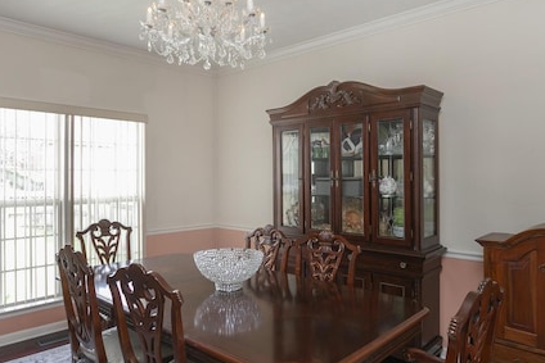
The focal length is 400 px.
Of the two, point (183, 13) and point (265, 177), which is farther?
point (265, 177)

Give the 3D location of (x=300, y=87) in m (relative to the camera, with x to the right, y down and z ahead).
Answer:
(0.29, -0.98, 4.16)

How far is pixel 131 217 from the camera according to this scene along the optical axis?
4252 millimetres

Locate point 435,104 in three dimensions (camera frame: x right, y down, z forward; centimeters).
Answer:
(127, -60, 312)

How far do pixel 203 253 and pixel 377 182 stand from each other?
1.52 meters

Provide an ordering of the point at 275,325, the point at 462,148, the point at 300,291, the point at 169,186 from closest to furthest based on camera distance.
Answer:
the point at 275,325 < the point at 300,291 < the point at 462,148 < the point at 169,186

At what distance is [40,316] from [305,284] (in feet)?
8.78

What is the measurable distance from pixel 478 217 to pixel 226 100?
3.09 meters

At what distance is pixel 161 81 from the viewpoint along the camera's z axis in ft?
14.7

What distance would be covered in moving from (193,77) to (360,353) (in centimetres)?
399

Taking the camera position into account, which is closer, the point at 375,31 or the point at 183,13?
the point at 183,13

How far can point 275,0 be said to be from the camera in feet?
10.1

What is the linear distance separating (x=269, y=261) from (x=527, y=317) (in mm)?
1667

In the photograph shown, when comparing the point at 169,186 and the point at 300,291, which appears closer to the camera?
the point at 300,291

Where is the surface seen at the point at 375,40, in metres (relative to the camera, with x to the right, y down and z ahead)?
(0.92, -1.27, 3.57)

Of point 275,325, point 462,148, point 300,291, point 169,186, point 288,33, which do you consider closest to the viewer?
point 275,325

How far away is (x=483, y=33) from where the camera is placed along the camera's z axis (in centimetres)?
299

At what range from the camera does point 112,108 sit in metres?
4.07

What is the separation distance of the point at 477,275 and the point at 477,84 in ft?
4.74

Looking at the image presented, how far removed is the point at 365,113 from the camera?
3.20 metres

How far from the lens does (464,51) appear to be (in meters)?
3.09

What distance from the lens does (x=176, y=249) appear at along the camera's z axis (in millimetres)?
4623

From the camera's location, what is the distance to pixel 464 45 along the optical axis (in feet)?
10.1
